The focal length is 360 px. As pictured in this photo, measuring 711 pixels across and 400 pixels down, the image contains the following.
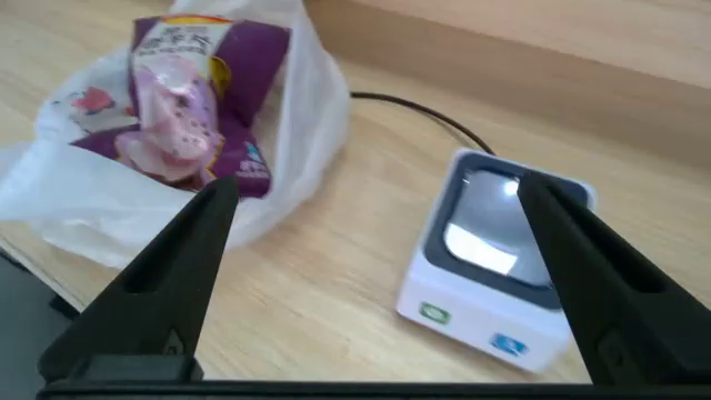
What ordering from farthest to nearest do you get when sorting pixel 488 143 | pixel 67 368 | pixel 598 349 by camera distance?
pixel 488 143
pixel 598 349
pixel 67 368

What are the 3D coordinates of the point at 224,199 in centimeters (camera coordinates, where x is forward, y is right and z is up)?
(10.7, -3.8, 0.0)

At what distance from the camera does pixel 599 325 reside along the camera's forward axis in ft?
0.264

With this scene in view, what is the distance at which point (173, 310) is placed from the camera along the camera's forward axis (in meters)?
0.076

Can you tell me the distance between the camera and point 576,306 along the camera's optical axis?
0.090 metres

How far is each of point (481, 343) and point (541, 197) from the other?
6.22 inches

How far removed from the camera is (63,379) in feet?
0.186

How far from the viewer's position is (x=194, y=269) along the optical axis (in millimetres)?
86

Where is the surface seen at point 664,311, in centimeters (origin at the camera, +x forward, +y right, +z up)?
(6.9, 6.1, -2.2)

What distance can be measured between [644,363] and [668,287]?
0.060 feet

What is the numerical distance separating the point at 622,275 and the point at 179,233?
10.7 centimetres

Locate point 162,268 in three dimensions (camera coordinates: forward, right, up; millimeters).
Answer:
(84, -45, -16)

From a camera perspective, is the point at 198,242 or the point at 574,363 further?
the point at 574,363

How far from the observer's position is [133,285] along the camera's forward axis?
0.076 metres

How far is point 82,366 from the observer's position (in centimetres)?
5.8

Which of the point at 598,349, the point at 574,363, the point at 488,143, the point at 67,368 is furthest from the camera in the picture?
the point at 488,143

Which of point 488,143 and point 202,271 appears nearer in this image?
point 202,271

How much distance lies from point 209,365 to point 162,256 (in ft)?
0.605

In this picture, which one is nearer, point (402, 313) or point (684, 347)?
point (684, 347)

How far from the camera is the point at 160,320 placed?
70 millimetres

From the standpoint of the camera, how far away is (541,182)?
0.112 metres
